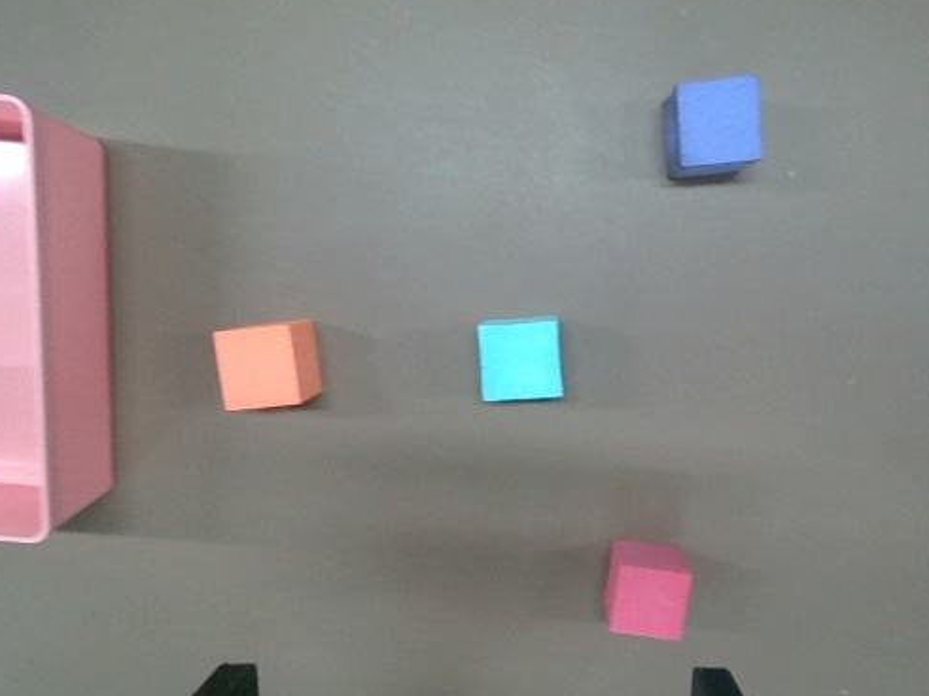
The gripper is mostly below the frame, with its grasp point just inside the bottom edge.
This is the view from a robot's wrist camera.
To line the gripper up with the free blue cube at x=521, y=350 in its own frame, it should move 0.007 meters to the right and 0.070 meters up.
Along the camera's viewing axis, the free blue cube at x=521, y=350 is 0.561 meters out.
